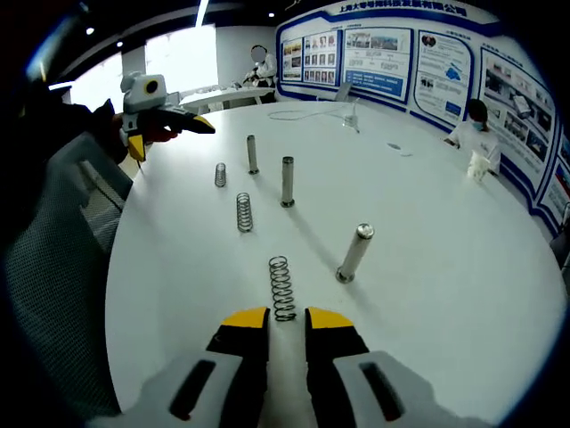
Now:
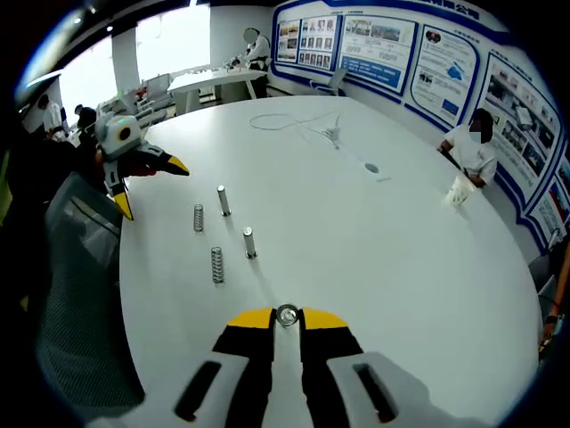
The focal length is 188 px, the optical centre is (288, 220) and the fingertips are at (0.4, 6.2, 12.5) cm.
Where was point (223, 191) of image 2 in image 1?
[252, 139]
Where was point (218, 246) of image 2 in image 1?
[244, 197]
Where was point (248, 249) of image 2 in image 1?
[282, 198]
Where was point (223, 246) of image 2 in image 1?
[251, 198]
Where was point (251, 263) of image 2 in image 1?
[287, 211]
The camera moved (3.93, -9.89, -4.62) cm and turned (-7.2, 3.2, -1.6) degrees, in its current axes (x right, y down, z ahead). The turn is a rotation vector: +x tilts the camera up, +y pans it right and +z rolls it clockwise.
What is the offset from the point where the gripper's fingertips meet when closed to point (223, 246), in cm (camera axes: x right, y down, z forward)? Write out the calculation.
Match in image 1: (251, 198)
Lens distortion: small
With the camera's turn undone = (251, 198) rotated by (7.2, -3.2, 1.6) degrees = (240, 172)
Shift in y = 172 − 246 = -74 px
Pixels from centre = 172 − 220 = -48 px
Depth = (focal length × move down − pixels from centre × move ahead) / shift = (188 × (-9.89) − (-48) × (-4.62)) / (-74) = (-1859.32 − 221.76) / (-74) = -2081.08 / (-74) = 28.1 cm
Right of the camera ≈ -10.1 cm
Down from the camera ≈ 4.2 cm
Offset = (right, down, depth) − fingertips = (-10.1, 4.2, 28.1) − (0.4, 6.2, 12.5) = (-10.5, -2.0, 15.6) cm
Would the fingertips close on that exact spot? no
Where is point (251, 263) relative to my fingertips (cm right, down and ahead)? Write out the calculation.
Match in image 1: (287, 211)
Lens distortion: small
With the camera's turn undone = (287, 211) rotated by (7.2, -3.2, 1.6) degrees = (277, 187)
Shift in y = 187 − 263 = -76 px
Pixels from centre = 187 − 220 = -33 px
Depth = (focal length × move down − pixels from centre × move ahead) / shift = (188 × (-9.89) − (-33) × (-4.62)) / (-76) = (-1859.32 − 152.46) / (-76) = -2011.78 / (-76) = 26.5 cm
Right of the camera ≈ -5.3 cm
Down from the camera ≈ 6.3 cm
Offset = (right, down, depth) − fingertips = (-5.3, 6.3, 26.5) − (0.4, 6.2, 12.5) = (-5.7, 0.1, 14.0) cm
Would the fingertips close on that exact spot? no
